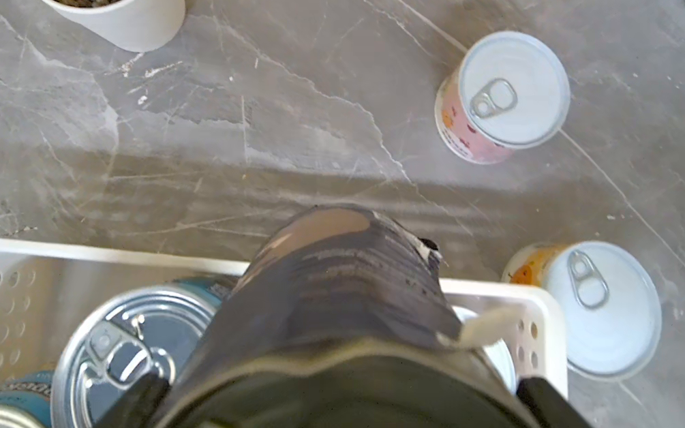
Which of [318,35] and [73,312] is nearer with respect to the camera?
[73,312]

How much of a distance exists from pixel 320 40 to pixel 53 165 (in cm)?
21.9

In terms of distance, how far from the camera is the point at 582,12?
0.373 meters

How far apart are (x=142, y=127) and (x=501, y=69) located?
26.3cm

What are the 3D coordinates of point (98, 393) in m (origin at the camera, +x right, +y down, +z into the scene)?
(-0.112, 0.075, 0.221)

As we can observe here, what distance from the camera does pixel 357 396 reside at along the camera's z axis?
0.071m

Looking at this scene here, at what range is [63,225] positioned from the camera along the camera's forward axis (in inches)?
12.94

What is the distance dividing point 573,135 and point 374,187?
166 mm

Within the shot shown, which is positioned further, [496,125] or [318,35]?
[318,35]

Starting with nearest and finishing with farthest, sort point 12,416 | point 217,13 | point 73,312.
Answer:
point 12,416
point 73,312
point 217,13

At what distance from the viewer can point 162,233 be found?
33.4 centimetres

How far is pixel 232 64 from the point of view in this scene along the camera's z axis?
346mm

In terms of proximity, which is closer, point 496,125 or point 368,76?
point 496,125

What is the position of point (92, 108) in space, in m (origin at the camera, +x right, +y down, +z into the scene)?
(-0.190, -0.076, 0.335)

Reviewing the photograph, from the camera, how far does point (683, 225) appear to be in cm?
36.7

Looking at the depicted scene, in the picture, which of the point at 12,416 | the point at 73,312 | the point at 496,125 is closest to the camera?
the point at 12,416

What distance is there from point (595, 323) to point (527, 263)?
0.051 metres

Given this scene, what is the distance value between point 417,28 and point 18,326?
1.128 feet

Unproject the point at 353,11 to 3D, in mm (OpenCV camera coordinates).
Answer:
(9, -156, 357)

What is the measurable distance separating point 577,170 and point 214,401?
1.182ft

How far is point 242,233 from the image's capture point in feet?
1.112

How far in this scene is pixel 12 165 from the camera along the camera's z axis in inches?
12.90

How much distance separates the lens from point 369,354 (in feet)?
0.233
